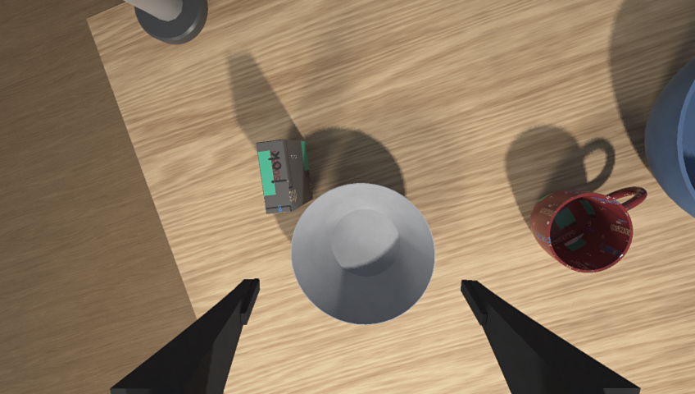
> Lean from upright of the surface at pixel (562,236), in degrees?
90
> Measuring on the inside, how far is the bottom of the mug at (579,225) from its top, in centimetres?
7.8
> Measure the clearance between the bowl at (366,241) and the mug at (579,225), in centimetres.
11.7
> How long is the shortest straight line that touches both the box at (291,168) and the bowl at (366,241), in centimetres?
0.6
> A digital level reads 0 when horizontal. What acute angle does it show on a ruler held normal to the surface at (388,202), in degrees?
31
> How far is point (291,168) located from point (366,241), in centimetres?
15.1
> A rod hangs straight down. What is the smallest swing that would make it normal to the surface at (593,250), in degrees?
85
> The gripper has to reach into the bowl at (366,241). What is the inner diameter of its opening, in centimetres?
16.4
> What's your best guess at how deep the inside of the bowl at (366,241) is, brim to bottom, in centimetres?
6.4
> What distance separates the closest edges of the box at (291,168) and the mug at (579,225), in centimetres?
26.8
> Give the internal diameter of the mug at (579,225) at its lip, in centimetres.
7.9
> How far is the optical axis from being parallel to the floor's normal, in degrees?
9
